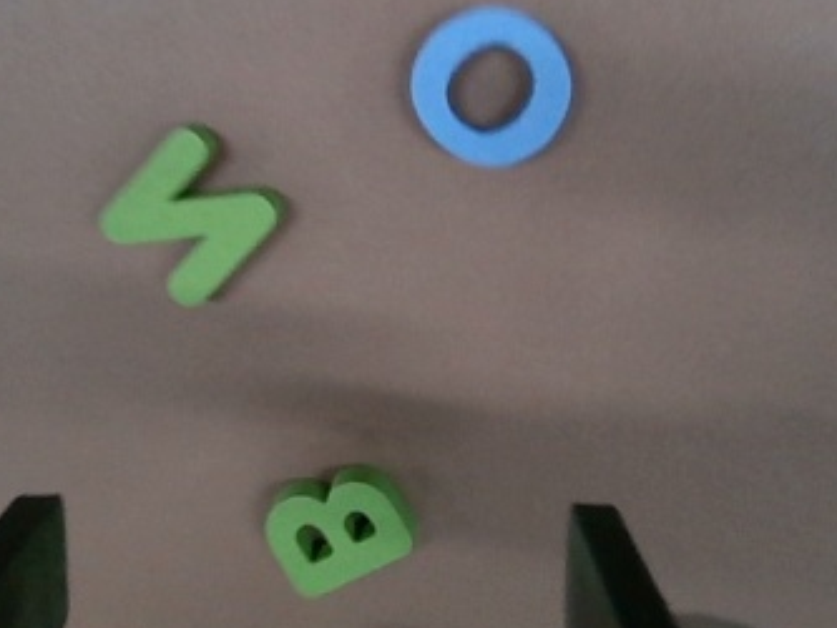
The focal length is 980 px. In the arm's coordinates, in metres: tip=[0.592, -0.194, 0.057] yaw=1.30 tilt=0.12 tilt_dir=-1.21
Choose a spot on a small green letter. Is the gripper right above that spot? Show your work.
Small green letter: at (333, 533)
Where the gripper would land: (360, 414)
Gap right in the picture ≈ -0.007 m
Gap up in the picture ≈ -0.027 m
Picture right, in the arm's axes = (cos(yaw), sin(yaw)) = (cos(1.30), sin(1.30)) = (0.267, 0.964)
Picture up, in the arm's axes = (-sin(yaw), cos(yaw)) = (-0.964, 0.267)
Move = gap right × picture right + gap up × picture up = -0.007 × (0.267, 0.964) + (-0.027) × (-0.964, 0.267) = (0.024, -0.014) m
Target = tip + move = (0.592, -0.194) + (0.024, -0.014) = (0.616, -0.208) m
Length of the move = √(0.024² + (-0.014)²) = 0.028 m
Lined up (within 0.02 m)? 0.028 ≥ 0.02, so no
